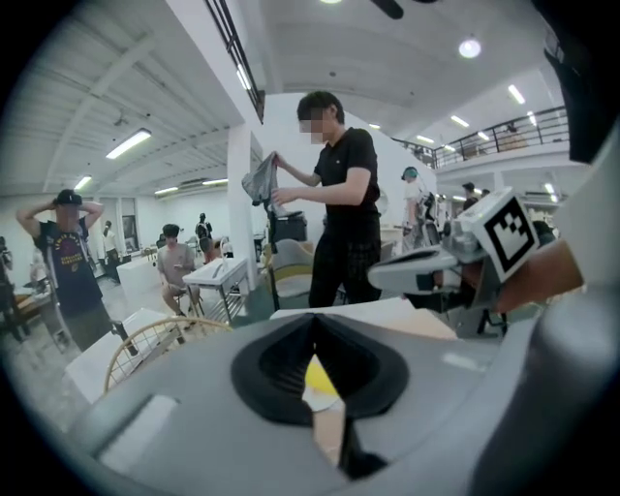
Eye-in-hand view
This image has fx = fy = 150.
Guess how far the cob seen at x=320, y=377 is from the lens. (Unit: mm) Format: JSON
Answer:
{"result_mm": 280}
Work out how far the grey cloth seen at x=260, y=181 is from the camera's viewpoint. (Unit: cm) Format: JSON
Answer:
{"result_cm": 104.9}
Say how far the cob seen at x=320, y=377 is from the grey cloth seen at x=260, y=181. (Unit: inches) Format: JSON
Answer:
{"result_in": 46.7}
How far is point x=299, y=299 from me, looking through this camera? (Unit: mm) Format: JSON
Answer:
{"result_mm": 1745}
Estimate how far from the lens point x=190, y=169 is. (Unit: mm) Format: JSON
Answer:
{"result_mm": 3160}
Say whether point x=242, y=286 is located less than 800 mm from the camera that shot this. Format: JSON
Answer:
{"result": false}
